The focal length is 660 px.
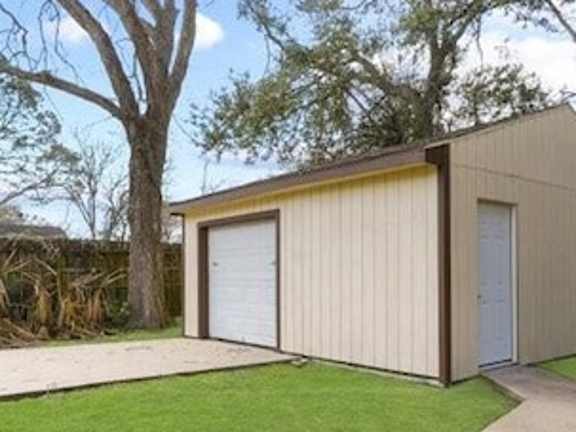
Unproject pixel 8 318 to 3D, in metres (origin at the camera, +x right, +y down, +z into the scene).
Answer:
(-4.33, 1.62, 10.46)

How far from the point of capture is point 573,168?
336 inches

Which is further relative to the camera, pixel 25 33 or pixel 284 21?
pixel 284 21

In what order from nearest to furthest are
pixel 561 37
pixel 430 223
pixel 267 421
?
pixel 267 421, pixel 430 223, pixel 561 37

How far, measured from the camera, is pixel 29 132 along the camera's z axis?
21864 mm

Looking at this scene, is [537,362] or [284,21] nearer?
[537,362]

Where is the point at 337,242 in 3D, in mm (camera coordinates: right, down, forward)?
(575, 317, 7553)

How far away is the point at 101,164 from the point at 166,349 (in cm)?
1766

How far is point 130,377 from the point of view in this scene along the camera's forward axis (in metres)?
6.62

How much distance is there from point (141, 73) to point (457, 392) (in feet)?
29.7

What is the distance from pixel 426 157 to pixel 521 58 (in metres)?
11.2

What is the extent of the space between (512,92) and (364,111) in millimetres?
3631

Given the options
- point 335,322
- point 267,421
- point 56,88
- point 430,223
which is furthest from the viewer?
point 56,88

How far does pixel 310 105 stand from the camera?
644 inches

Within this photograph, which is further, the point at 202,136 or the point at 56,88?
the point at 202,136

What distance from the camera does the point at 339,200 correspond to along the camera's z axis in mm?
7572

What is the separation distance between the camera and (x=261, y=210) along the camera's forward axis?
29.4ft

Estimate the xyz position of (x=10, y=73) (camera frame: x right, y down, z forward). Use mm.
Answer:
(-4800, -2435, 12093)

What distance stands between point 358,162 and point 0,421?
13.5 feet

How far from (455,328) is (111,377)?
3.44 m

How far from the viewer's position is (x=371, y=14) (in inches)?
651

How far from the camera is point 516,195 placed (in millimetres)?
7416

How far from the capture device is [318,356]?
7776 mm
